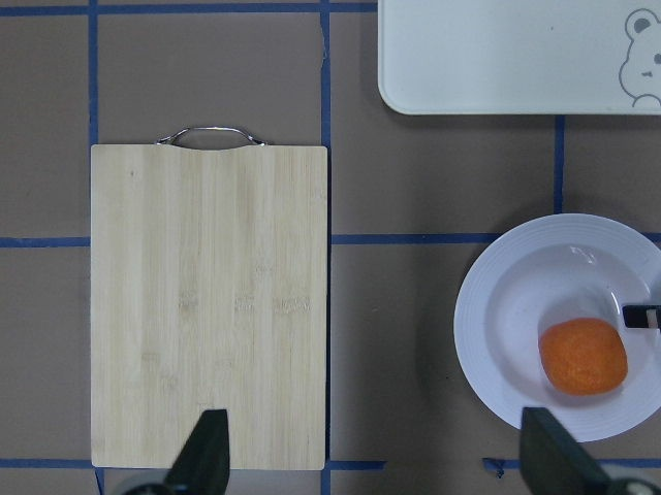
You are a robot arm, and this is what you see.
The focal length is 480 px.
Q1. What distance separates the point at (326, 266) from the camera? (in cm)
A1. Approximately 49.0 cm.

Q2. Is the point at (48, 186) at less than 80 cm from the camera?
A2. Yep.

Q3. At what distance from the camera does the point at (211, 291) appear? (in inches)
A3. Approximately 19.2 in.

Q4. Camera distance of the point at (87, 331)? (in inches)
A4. Approximately 19.6 in.

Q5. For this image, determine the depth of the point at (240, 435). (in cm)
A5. Approximately 49.1 cm.

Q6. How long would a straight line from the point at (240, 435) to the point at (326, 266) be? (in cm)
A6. Approximately 19.5 cm.

